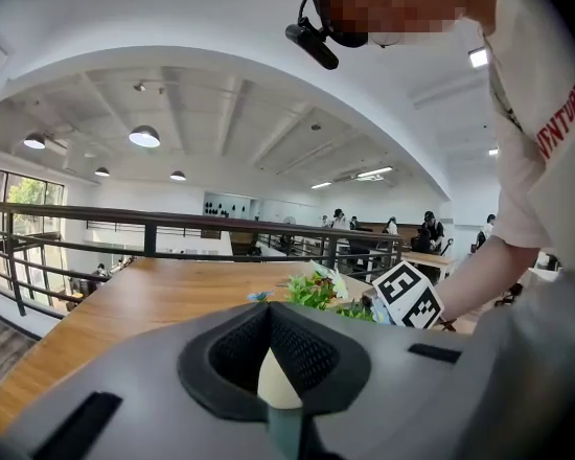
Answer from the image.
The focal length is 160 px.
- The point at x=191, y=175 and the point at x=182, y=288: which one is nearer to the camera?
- the point at x=182, y=288
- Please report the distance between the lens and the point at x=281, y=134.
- 12.7 feet
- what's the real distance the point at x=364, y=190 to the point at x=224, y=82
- 17.1 feet
